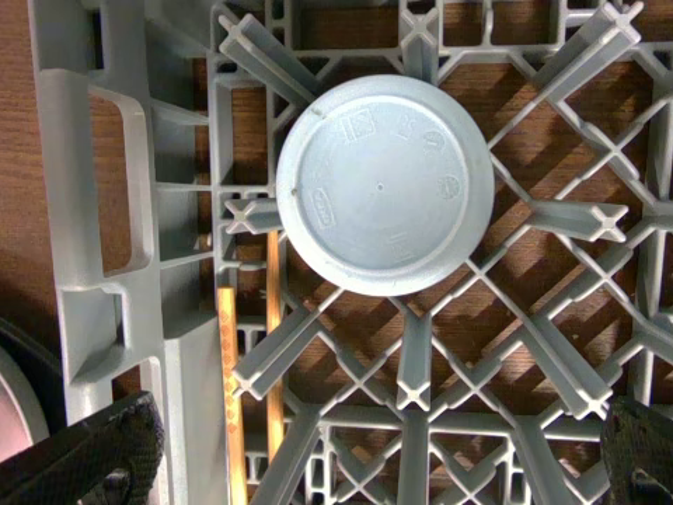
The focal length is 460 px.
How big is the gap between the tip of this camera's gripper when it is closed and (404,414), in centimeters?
13.7

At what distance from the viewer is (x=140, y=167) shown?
0.572 ft

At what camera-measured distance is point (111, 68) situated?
0.506 feet

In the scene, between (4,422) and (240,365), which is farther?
(4,422)

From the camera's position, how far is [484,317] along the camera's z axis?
0.719 ft

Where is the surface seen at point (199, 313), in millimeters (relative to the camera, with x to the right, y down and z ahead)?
(-64, 29, 221)

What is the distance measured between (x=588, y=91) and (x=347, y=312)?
0.154 metres

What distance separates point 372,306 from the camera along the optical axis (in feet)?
0.749

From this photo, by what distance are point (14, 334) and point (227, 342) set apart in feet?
0.382

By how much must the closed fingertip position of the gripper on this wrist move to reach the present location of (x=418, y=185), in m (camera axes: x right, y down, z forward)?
(0.013, -0.051, 0.017)

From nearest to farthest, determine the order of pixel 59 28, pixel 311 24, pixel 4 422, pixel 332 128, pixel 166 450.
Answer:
pixel 332 128
pixel 59 28
pixel 166 450
pixel 311 24
pixel 4 422

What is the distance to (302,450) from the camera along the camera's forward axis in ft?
0.670

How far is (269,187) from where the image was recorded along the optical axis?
214 millimetres

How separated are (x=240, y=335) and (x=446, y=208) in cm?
15.1

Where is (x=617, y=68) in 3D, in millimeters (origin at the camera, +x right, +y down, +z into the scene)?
(126, -83, 192)

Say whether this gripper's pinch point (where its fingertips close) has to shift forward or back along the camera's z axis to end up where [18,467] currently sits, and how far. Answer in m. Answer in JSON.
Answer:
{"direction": "back", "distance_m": 0.028}

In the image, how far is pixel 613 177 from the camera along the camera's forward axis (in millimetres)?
197

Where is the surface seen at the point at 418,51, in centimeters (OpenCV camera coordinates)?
(2.4, -5.8, 12.8)

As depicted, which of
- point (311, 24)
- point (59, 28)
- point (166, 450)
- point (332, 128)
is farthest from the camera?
point (311, 24)

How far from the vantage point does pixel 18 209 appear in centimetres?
26.6

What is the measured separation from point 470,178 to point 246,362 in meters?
0.103

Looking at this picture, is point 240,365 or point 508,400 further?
point 508,400

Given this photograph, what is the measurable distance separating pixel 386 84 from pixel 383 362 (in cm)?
14.3

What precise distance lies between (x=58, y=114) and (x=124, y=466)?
104mm

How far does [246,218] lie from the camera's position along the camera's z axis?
138 mm

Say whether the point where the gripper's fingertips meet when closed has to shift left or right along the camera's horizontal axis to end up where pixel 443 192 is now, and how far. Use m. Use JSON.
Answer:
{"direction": "right", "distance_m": 0.019}

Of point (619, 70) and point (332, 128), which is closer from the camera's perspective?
point (332, 128)
